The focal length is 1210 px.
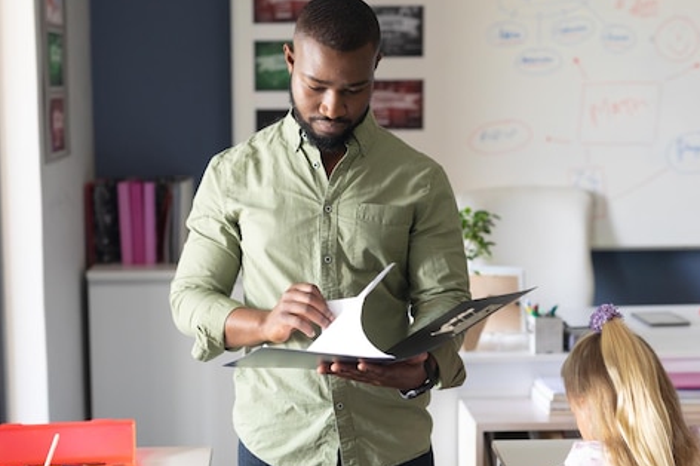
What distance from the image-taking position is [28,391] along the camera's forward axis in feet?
11.8

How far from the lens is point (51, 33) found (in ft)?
12.4

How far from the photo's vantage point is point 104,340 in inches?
164

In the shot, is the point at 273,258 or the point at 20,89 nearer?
the point at 273,258

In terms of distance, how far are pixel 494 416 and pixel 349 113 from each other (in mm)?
1500

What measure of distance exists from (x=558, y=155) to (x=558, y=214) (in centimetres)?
25

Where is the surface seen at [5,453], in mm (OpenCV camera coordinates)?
(-676, 432, 2343)

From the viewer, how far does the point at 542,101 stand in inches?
181

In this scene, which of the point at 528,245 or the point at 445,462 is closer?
the point at 445,462

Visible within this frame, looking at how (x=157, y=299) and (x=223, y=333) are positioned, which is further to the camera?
(x=157, y=299)

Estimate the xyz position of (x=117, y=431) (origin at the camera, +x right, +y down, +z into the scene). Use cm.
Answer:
(-46, 39, 239)

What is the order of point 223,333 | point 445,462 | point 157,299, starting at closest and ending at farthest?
point 223,333 < point 445,462 < point 157,299

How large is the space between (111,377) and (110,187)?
0.69 metres

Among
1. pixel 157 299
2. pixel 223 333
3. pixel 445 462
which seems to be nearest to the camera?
pixel 223 333

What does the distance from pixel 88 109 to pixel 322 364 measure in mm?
2991

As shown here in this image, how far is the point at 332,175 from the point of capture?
1946mm

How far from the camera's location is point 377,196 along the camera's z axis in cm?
194

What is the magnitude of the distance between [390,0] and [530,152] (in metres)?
0.78

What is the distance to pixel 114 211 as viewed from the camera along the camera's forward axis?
4.37m

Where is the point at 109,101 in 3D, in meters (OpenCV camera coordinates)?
(-0.92, -0.50, 4.61)

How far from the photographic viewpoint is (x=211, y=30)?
182 inches

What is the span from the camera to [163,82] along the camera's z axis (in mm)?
4642

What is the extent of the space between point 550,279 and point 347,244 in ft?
8.89
